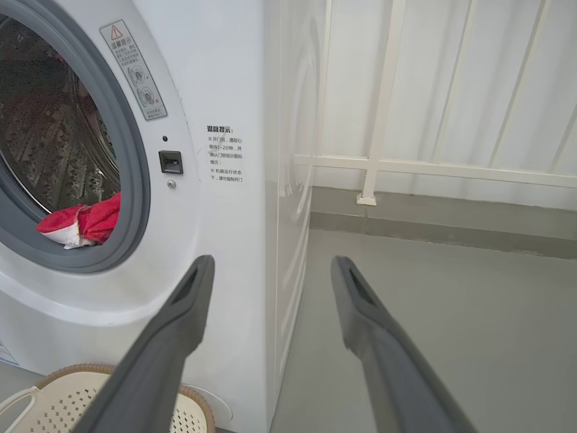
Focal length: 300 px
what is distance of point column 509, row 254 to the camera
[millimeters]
1026

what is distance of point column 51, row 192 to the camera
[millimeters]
563

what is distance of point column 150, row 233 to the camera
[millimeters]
320

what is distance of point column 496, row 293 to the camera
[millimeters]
839

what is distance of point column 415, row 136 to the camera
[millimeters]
1187

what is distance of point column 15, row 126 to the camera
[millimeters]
513

